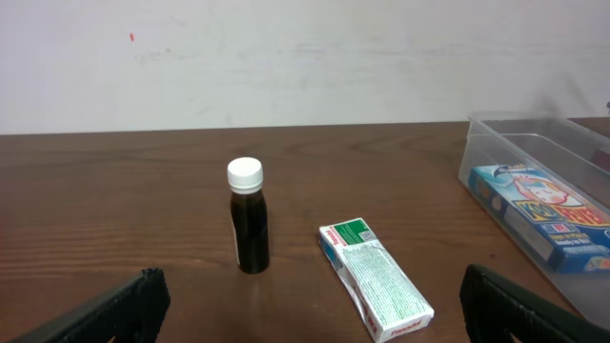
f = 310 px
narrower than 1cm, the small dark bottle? No
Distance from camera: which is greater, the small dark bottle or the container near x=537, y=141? The container
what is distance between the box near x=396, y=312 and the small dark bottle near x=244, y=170 Approximately 16.6cm
